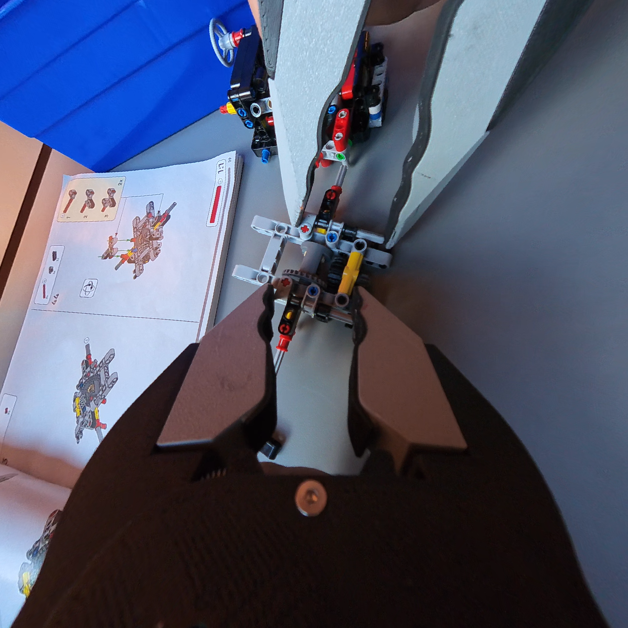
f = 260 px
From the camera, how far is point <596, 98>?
146mm.
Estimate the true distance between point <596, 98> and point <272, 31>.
182mm.
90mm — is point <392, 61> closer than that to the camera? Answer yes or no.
No.
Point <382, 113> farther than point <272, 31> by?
89mm.
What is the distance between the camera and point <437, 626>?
37mm.
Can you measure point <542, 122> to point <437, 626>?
223mm.
